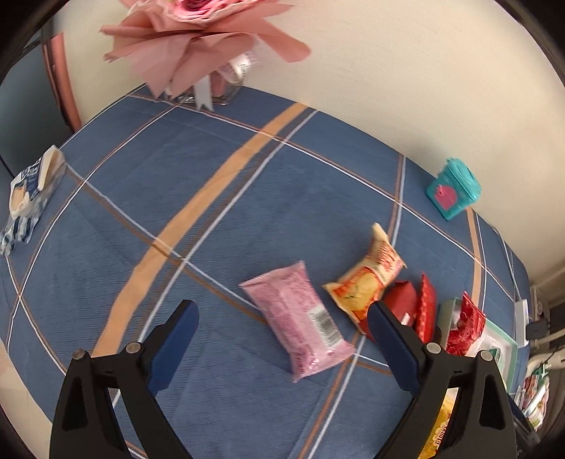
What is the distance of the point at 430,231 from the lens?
286 millimetres

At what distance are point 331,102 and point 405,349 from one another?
43.4cm

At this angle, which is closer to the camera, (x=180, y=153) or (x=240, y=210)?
(x=240, y=210)

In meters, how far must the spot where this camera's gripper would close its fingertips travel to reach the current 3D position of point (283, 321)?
0.049

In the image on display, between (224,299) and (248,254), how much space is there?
5.3 cm

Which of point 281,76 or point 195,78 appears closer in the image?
point 195,78

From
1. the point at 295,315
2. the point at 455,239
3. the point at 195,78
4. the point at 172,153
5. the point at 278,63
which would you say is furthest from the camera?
the point at 278,63

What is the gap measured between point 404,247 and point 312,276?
14.1 centimetres

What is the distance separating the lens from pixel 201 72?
20.3 centimetres

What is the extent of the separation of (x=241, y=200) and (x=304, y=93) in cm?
29.1

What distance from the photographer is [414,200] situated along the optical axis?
309mm

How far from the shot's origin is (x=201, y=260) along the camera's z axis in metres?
0.210

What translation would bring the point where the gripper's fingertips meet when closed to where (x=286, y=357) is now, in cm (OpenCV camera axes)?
(0.5, 7.3, 5.4)

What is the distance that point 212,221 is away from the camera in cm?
23.1

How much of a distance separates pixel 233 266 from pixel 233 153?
16.5 cm

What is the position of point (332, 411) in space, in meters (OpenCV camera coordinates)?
(0.051, 0.168, 0.164)

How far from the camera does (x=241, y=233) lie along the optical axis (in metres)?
0.231

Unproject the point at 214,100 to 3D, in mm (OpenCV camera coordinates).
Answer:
(-126, -268, 330)

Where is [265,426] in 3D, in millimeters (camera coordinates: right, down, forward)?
(-15, 172, 149)

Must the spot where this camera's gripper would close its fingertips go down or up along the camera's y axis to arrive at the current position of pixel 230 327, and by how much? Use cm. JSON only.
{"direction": "down", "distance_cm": 4.4}

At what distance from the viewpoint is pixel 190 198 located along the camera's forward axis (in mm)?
239

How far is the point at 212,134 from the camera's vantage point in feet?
0.968

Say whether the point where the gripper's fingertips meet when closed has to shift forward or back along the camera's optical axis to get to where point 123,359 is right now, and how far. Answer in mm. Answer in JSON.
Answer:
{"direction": "back", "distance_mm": 76}

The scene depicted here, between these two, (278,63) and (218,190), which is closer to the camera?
(218,190)

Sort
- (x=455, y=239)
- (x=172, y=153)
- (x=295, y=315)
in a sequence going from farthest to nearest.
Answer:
1. (x=455, y=239)
2. (x=172, y=153)
3. (x=295, y=315)

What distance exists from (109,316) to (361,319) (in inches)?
10.28

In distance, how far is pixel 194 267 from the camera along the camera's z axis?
0.675 feet
